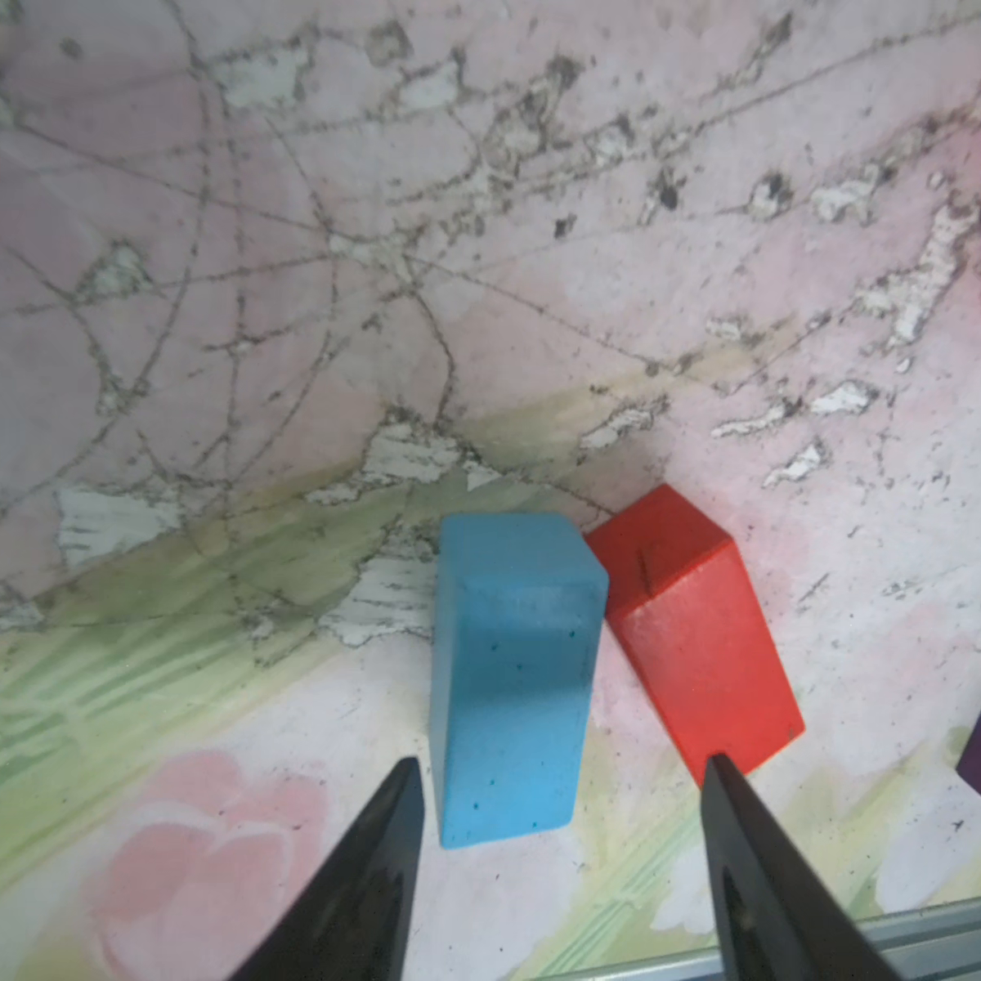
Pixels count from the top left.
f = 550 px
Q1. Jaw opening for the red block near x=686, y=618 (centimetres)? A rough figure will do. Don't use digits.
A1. Three centimetres

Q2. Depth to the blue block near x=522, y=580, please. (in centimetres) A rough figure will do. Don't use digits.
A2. Ten centimetres

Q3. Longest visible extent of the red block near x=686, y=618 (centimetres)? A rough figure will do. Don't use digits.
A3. Six centimetres

